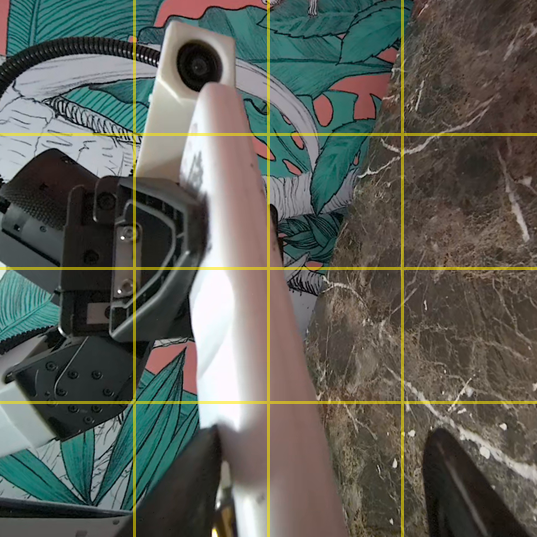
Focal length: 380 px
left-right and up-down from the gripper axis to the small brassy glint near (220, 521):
Left 2.2 cm and down 0.7 cm.
